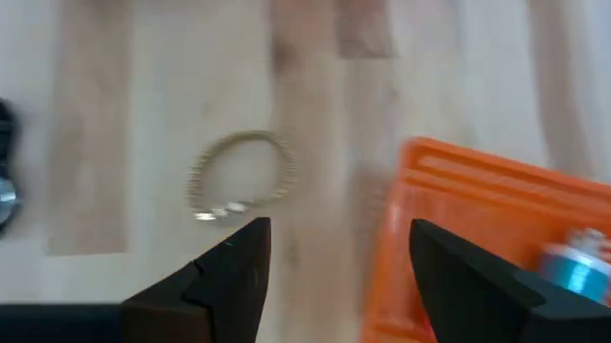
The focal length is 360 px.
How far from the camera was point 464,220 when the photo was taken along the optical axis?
0.720ft

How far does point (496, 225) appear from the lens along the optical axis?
22.0 cm

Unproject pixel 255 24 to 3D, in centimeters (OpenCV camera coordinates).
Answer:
(-3.2, -9.5, 23.1)

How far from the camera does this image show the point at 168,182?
8.49 inches

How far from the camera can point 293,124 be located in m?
0.22

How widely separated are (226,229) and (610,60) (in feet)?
0.91

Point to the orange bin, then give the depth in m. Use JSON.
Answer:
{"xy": [517, 248], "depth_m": 0.219}

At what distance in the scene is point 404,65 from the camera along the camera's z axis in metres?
0.23

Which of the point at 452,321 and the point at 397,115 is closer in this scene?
the point at 452,321

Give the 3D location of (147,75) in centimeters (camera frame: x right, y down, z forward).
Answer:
(-9.8, -6.0, 22.4)

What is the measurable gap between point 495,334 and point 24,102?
0.27m

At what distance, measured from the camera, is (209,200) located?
0.21 metres

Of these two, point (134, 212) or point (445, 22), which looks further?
point (445, 22)

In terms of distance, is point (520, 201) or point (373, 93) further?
point (373, 93)

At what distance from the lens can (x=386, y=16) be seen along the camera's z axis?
0.24 meters

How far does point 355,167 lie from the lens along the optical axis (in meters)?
0.22

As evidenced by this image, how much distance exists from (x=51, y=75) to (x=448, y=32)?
25.5 centimetres

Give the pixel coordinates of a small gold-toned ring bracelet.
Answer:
(242, 176)

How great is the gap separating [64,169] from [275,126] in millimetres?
128
